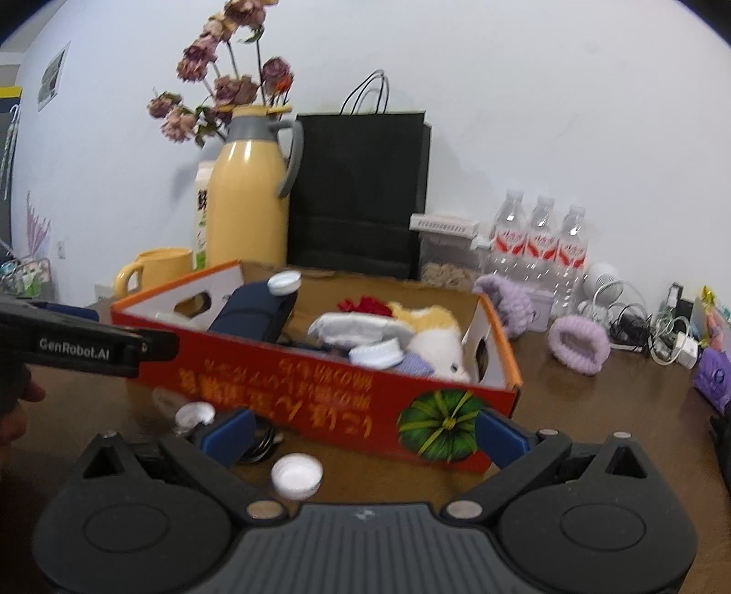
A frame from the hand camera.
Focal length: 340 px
### I want to know how far the red box at column 320, row 398 is from the spot at pixel column 148, row 166. Measure in millimeters.
1018 millimeters.

### What's the camera depth reading for the spot at pixel column 535, row 194, in millimeters?
552 millimeters.

### Please give distance of the spot at pixel column 560, row 153 from the spot at pixel column 267, row 103. Measure in millimeters.
551 millimeters.

### Is the spot at pixel column 148, row 166 located more distant from the camera compared to the red box at column 320, row 398?
Yes.

### How far does the spot at pixel column 560, row 153 lie from the point of view of this shot, in millimeters?
506 millimeters.

### Of the spot at pixel column 551, row 388 and the spot at pixel column 532, row 247, which has the smaller depth?
The spot at pixel column 551, row 388.

### How much is the distance from the spot at pixel column 551, row 388 to the spot at pixel column 532, row 247, in millimeters?
312 millimeters.

### I'd like to know the distance between the spot at pixel column 617, row 156 and the spot at pixel column 535, row 194. Measure in millimeters.
210 millimeters.

